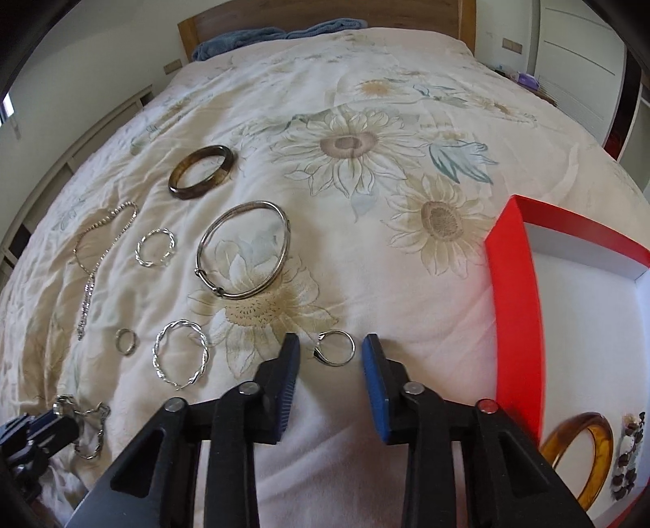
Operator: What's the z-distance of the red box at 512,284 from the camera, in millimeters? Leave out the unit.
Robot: 89
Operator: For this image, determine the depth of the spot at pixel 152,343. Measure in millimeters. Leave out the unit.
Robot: 127
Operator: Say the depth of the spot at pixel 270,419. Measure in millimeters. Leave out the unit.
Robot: 65
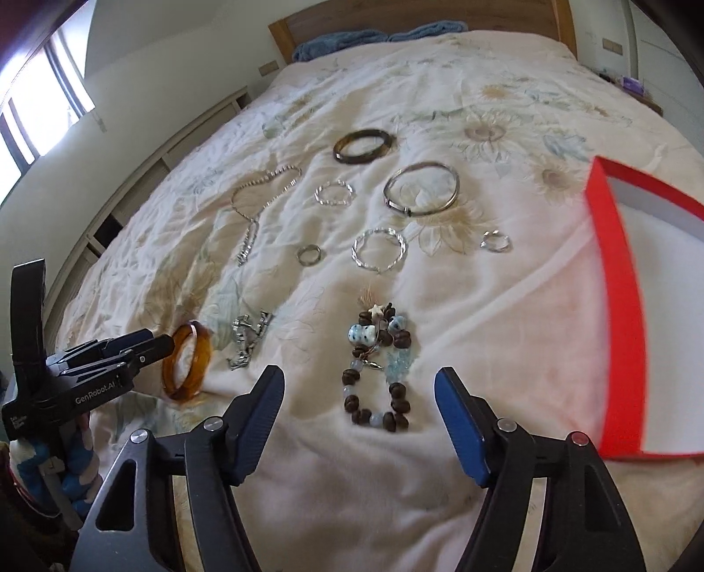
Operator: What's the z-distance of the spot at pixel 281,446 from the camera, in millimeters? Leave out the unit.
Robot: 130
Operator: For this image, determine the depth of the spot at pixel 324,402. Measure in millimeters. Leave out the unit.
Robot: 149
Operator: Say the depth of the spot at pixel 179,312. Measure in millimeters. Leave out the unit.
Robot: 239
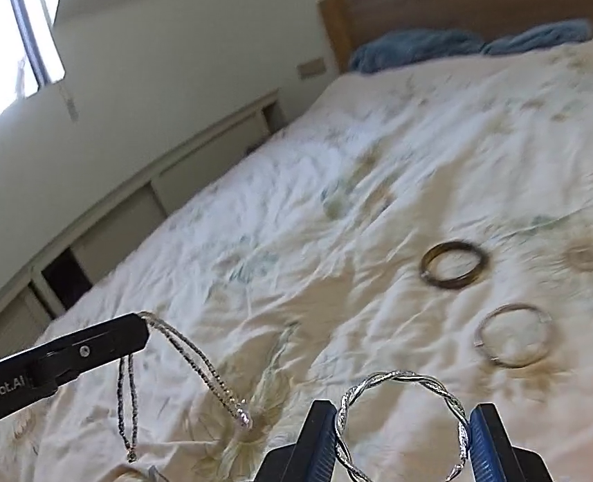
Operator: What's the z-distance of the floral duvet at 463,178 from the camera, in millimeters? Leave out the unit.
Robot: 625
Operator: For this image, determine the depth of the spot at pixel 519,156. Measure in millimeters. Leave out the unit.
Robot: 634
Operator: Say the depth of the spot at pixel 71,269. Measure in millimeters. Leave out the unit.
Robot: 1482
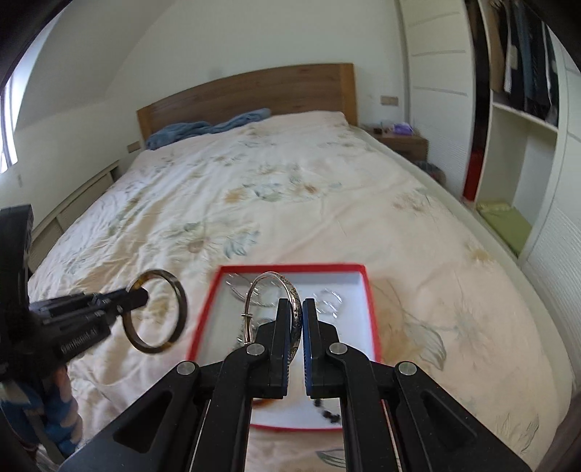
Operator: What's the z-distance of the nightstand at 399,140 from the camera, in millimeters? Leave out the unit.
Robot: 1385
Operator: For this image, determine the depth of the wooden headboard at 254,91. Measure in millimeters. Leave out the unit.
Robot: 1405
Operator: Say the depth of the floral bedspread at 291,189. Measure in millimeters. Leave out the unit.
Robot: 563
